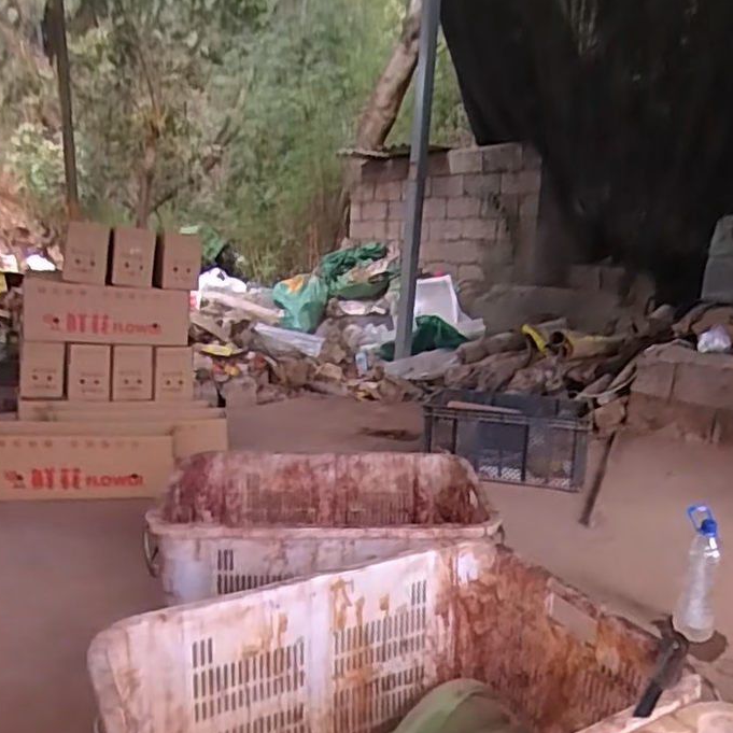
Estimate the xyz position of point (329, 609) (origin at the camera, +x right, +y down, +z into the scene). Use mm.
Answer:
(-58, 387, 1090)

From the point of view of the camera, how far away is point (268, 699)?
1065 mm

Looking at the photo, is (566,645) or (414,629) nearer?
(566,645)

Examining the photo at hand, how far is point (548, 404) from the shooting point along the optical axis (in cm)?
273.3

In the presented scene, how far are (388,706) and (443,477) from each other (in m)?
0.652

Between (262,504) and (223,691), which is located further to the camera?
(262,504)

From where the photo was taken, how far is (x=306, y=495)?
1.739 meters

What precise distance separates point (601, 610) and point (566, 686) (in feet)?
0.503

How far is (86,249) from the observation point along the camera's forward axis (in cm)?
259.0

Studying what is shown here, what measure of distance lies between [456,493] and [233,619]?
0.842 meters

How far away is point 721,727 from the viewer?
2.608ft

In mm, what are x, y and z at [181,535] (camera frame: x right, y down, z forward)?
(-339, 311, 1267)

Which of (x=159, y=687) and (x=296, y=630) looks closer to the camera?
(x=159, y=687)

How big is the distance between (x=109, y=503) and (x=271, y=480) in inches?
34.20

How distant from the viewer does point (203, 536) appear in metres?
1.273

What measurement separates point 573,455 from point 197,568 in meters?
1.739

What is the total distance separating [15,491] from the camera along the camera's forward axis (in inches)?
90.25

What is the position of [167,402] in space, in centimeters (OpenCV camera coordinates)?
(-80.2, 14.7, 280.5)

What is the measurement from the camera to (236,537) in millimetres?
1277

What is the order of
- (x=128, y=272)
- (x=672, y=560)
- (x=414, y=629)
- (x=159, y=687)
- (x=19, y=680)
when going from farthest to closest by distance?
1. (x=128, y=272)
2. (x=672, y=560)
3. (x=19, y=680)
4. (x=414, y=629)
5. (x=159, y=687)

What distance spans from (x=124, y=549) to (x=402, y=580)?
102.3cm

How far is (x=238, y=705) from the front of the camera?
40.99 inches

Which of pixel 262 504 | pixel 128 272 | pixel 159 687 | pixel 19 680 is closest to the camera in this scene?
pixel 159 687
